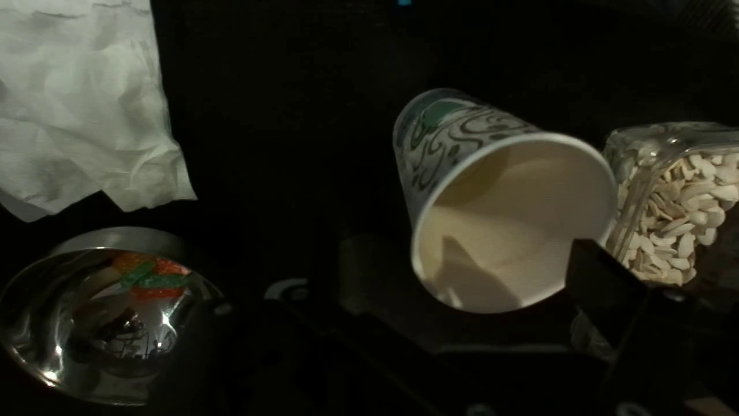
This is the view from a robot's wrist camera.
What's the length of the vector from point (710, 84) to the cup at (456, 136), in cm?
About 22.6 cm
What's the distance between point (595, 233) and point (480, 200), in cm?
About 5.5 cm
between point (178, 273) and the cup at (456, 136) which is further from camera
Point (178, 273)
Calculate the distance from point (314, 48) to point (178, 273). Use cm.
About 16.9 cm
